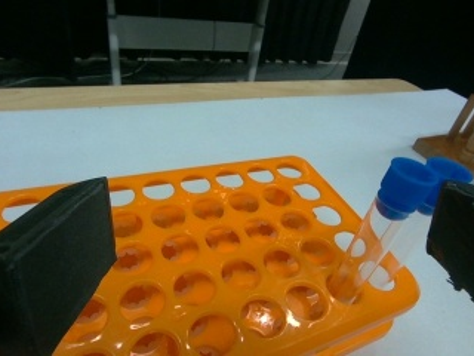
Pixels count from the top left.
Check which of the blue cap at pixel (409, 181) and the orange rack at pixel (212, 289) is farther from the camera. My answer is the orange rack.
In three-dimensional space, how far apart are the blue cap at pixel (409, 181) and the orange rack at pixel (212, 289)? Best guess: 92mm.
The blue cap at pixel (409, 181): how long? About 22mm.
